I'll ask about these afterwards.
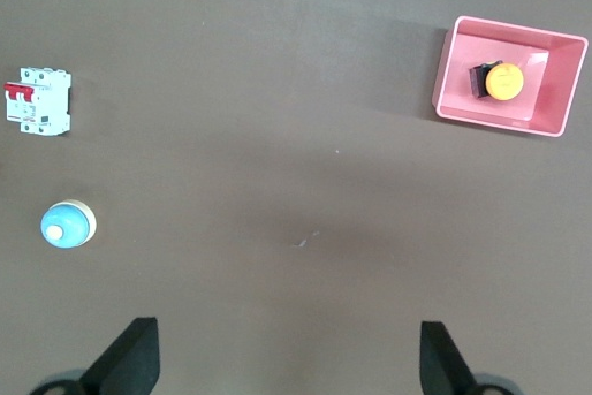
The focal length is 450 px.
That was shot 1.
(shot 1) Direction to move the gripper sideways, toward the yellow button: right.
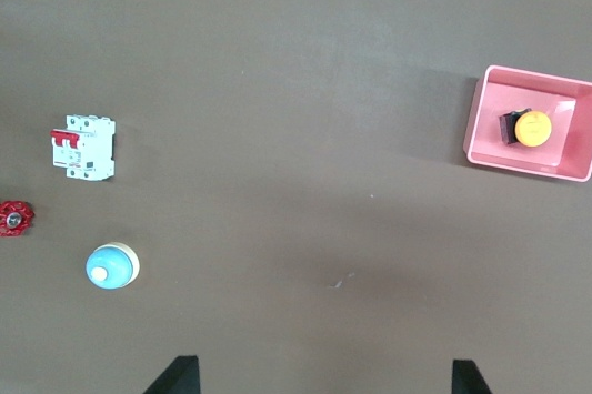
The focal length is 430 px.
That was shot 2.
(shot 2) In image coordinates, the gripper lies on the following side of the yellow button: left.
